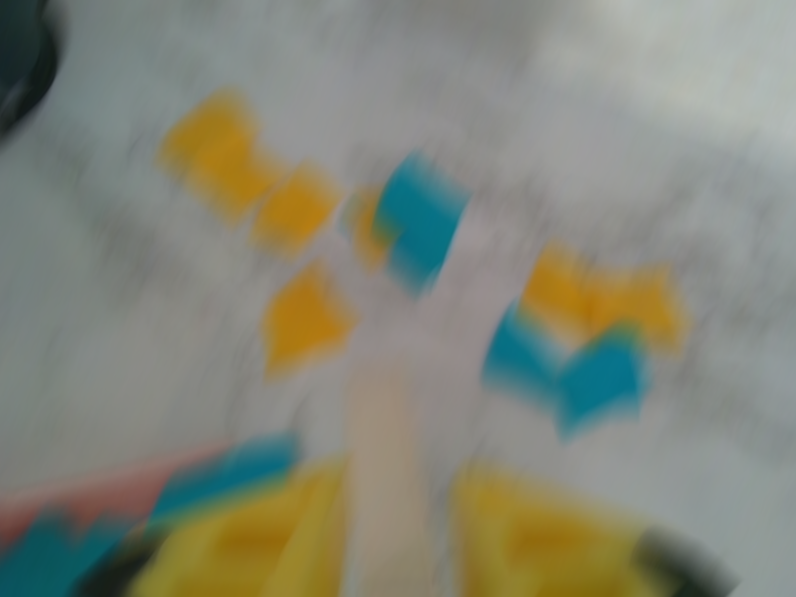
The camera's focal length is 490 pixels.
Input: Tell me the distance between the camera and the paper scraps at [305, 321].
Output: about 29.2 cm
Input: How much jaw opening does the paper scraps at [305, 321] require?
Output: about 4.5 cm
